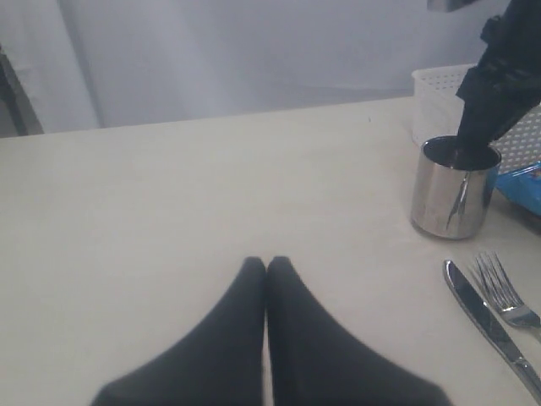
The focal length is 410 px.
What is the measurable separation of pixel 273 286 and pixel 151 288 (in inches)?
12.08

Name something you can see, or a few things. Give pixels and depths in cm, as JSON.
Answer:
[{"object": "basket", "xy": [433, 96], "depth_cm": 48.5}, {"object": "table", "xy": [212, 187], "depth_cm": 51.2}]

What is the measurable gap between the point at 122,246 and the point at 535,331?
0.37m

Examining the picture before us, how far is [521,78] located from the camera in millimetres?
310

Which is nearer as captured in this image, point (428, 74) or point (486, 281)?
point (486, 281)

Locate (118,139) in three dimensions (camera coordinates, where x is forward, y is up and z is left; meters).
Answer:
(0.650, 0.069, 0.234)

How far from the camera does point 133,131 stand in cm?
67.5

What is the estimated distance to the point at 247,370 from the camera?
63 mm

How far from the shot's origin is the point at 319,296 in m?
0.35

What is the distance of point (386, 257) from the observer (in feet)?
1.27

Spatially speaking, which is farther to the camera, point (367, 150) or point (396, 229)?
point (367, 150)

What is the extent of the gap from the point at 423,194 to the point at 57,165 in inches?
19.34

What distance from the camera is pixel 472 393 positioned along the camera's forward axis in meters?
0.28

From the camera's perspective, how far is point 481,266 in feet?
1.21

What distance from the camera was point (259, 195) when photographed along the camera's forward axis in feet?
1.60

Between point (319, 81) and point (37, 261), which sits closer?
point (37, 261)

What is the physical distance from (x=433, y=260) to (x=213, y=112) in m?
0.55

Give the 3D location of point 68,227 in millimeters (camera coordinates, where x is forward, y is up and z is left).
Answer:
(467, -48, 224)
